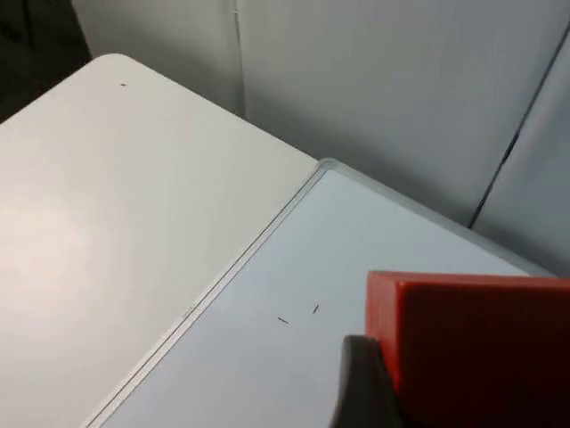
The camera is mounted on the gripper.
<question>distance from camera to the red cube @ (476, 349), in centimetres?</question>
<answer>10.0 centimeters</answer>
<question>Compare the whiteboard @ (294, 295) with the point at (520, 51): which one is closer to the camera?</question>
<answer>the point at (520, 51)</answer>
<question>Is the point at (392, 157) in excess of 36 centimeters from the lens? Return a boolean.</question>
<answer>true</answer>
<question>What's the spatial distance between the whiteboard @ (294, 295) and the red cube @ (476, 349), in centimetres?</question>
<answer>55.4 centimeters</answer>
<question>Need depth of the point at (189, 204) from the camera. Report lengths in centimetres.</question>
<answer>73.2 centimeters</answer>
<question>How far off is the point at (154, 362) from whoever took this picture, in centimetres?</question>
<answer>60.1 centimeters</answer>
